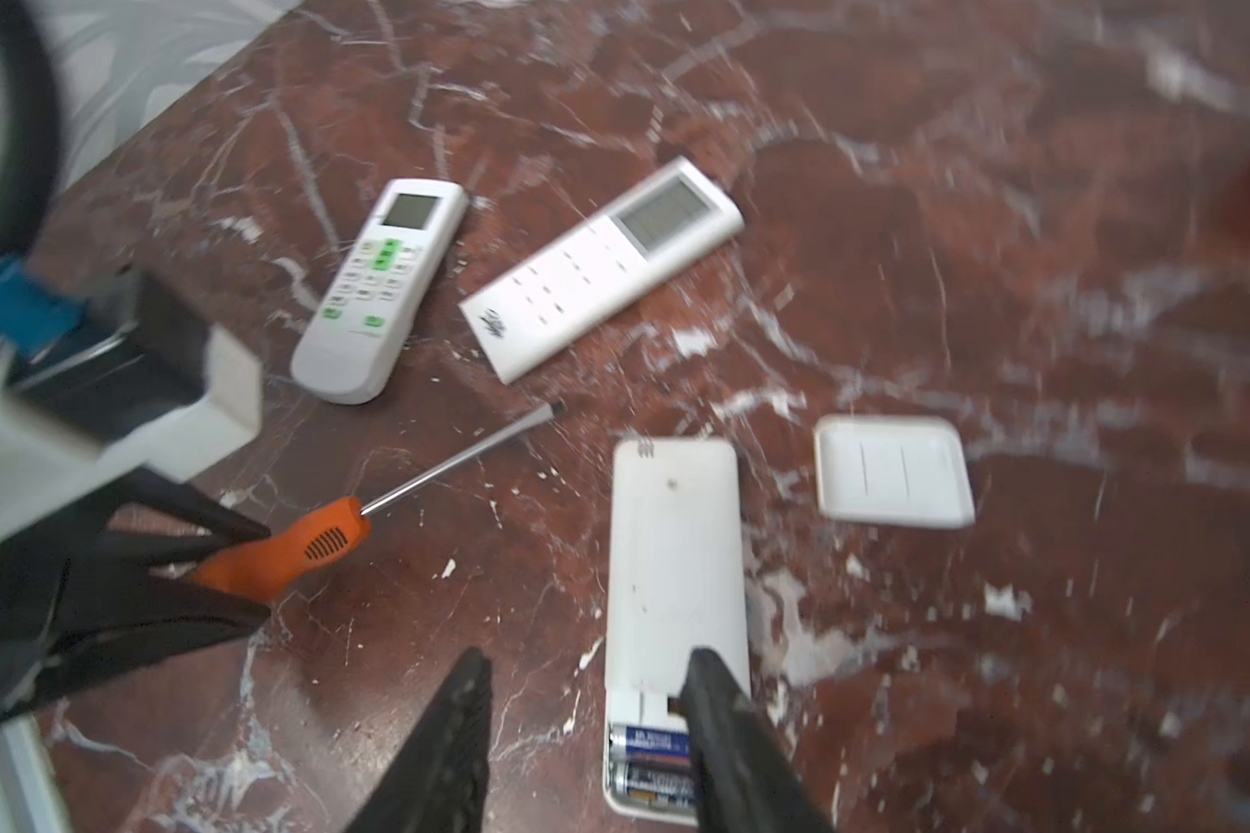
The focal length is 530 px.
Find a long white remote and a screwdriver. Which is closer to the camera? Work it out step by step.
Long white remote: pixel (345, 355), depth ≈ 29.7 cm
Screwdriver: pixel (251, 569), depth ≈ 21.6 cm
Depths: 21.6 < 29.7
Closer: screwdriver
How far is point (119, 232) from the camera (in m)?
0.431
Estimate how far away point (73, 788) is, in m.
0.240
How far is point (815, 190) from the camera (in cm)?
30.4
